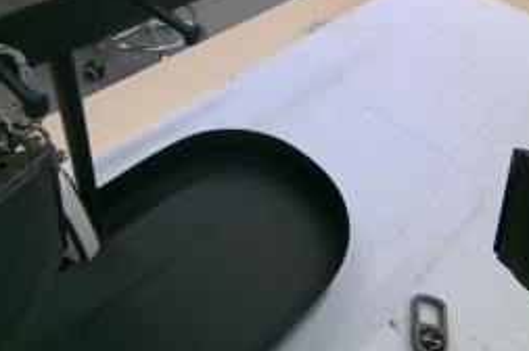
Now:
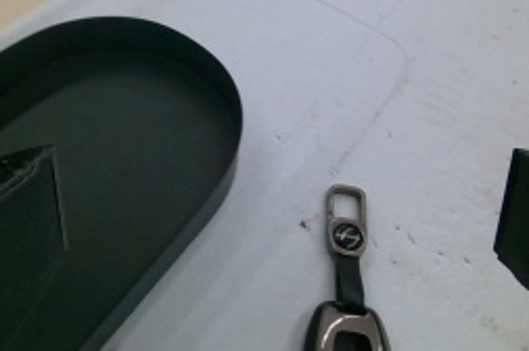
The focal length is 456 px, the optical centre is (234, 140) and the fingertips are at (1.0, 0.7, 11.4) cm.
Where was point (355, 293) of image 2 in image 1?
out of view
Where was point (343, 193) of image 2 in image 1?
[427, 301]
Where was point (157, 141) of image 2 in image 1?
[273, 235]
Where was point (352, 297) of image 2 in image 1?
out of view
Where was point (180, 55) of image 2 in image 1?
[294, 165]
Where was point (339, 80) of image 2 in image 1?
[422, 201]
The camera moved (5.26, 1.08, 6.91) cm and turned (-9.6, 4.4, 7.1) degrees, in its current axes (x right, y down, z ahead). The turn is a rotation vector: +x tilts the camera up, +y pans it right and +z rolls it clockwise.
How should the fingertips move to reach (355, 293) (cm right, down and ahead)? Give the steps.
Same point in image 1: out of view, so can't triangulate
Depth ≈ 21.5 cm
Right of the camera = (x - centre x) · depth / focal length = (355 - 234) · 21.5 / 456 = 5.7 cm
Down from the camera = (y - centre y) · depth / focal length = (293 - 140) · 21.5 / 456 = 7.2 cm
Offset = (right, down, depth) - fingertips = (5.7, 7.2, 21.5) - (1.0, 0.7, 11.4) = (4.7, 6.5, 10.1) cm
Is that point where the fingertips would close? no
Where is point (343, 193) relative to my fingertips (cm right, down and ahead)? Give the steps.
Same point in image 1: (427, 301)
Lens distortion: small
Without the rotation = (427, 301) rotated by (9.6, -4.4, -7.1) degrees = (393, 195)
Shift in x = 393 - 343 = 50 px
Pixels from centre = 393 - 234 = 159 px
Depth = (focal length · move right - pixels from centre · move ahead) / shift = (456 · 5.26 - 159 · 6.91) / 50 = (2398.56 - 1098.69) / 50 = 1299.87 / 50 = 26.0 cm
Right of the camera = (x - centre x) · depth / focal length = (343 - 234) · 26.0 / 456 = 6.2 cm
Down from the camera = (y - centre y) · depth / focal length = (193 - 140) · 26.0 / 456 = 3.0 cm
Offset = (right, down, depth) - fingertips = (6.2, 3.0, 26.0) - (1.0, 0.7, 11.4) = (5.2, 2.3, 14.6) cm
Is that point where the fingertips would close? no
